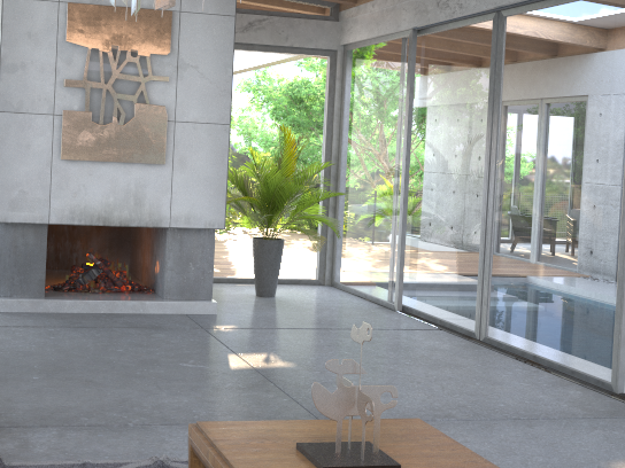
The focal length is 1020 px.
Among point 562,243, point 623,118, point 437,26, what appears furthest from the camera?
point 437,26

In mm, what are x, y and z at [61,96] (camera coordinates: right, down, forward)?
(-2147, -1174, 8531)

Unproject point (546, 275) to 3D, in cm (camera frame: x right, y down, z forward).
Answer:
(172, 30, 780)

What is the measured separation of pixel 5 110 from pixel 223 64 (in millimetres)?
1959

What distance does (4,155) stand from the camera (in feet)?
27.6

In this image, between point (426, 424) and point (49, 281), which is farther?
point (49, 281)

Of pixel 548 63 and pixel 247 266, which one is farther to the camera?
pixel 247 266

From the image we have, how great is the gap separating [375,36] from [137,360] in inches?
197

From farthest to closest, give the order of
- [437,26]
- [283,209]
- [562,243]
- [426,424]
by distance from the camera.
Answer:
[283,209], [437,26], [562,243], [426,424]

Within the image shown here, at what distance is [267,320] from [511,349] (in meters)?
2.10

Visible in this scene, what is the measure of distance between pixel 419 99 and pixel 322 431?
613 cm

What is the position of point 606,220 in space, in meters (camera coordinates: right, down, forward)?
(1.97, -0.10, 7.13)

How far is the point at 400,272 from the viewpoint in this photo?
32.9 feet

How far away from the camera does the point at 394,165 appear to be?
10196 millimetres

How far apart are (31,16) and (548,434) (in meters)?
5.35

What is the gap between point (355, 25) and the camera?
1110cm

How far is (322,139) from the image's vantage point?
458 inches

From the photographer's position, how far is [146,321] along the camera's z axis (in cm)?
854

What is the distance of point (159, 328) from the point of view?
8.26 meters

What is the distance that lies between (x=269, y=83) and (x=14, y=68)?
363cm

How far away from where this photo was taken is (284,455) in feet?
12.6

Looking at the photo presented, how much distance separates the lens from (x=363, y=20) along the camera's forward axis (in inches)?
428
